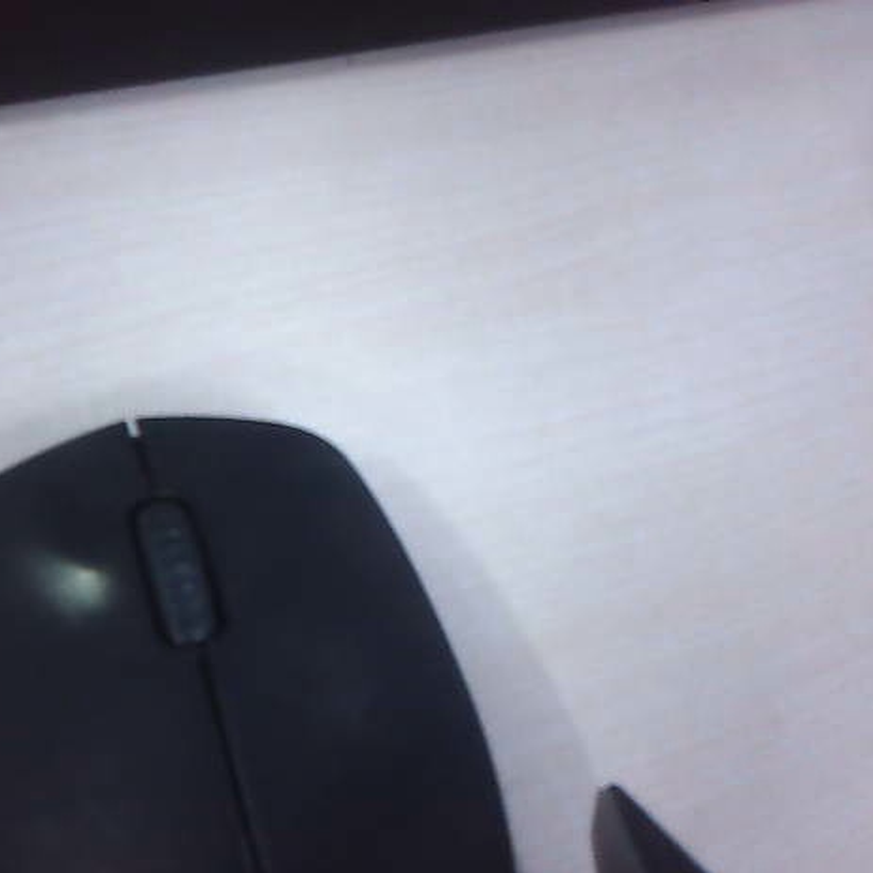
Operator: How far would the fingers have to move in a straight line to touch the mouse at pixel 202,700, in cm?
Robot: 1.4
